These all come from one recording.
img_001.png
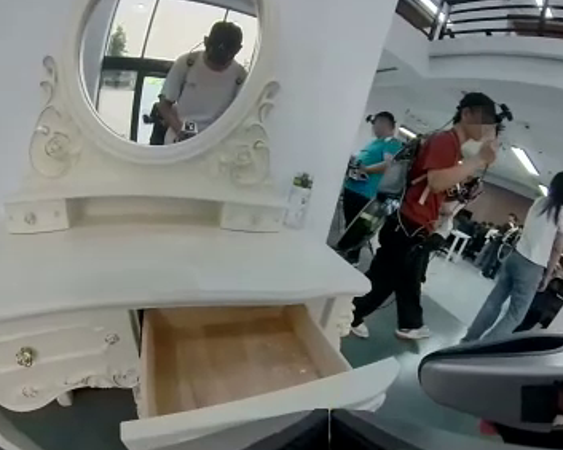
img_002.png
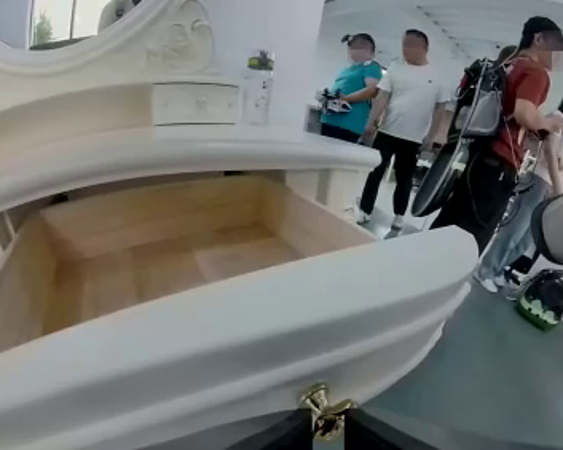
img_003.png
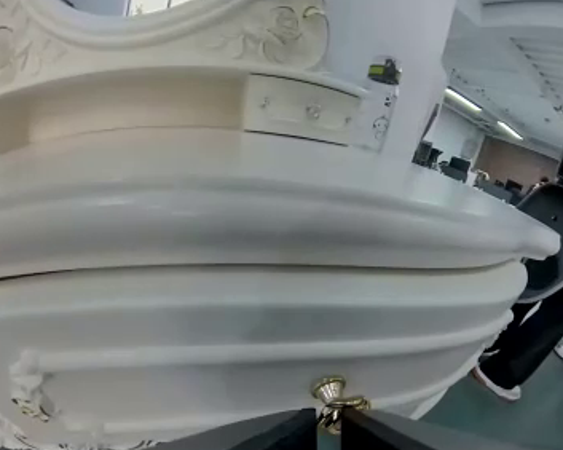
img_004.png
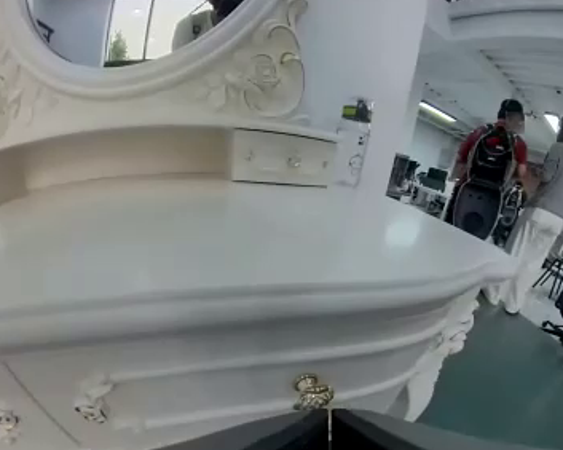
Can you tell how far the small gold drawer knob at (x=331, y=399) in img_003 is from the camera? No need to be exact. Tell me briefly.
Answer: 10 centimetres from the camera.
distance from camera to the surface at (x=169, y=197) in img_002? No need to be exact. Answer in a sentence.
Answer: The camera is 32 centimetres from the surface at (x=169, y=197) in img_002.
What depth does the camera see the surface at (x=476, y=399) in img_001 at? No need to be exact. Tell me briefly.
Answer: About 7 centimetres.
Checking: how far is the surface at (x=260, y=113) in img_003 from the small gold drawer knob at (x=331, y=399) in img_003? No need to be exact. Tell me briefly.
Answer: About 35 centimetres apart.
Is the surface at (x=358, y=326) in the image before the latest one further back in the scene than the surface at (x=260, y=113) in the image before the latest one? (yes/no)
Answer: no
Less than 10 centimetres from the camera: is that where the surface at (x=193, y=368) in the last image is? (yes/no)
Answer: no
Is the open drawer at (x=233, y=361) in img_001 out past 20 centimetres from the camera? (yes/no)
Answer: yes
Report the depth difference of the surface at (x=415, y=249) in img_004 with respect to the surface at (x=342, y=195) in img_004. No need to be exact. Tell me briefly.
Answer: -20 centimetres.
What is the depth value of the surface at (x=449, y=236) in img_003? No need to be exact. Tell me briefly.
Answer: Roughly 9 centimetres from the viewpoint.
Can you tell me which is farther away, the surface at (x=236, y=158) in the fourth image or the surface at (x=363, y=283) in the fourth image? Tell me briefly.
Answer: It's the surface at (x=236, y=158) in the fourth image.
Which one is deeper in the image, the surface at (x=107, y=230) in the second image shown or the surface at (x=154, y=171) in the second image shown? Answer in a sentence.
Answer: The farther one is the surface at (x=107, y=230) in the second image shown.
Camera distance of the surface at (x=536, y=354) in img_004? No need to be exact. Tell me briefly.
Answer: About 88 centimetres.
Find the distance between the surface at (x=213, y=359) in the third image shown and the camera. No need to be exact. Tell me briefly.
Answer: Estimated at 9 centimetres.
